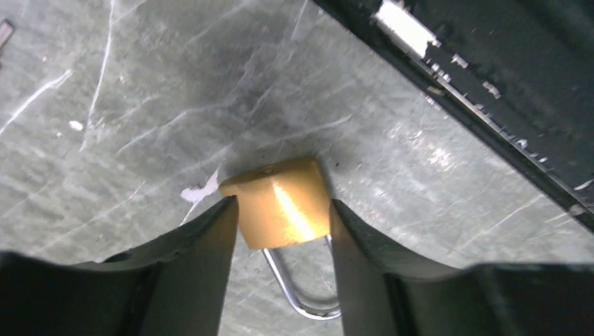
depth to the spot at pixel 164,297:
68 mm
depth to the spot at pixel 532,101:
138 mm
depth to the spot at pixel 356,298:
87 mm
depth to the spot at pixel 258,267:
205 mm
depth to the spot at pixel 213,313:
109 mm
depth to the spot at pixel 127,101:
169 mm
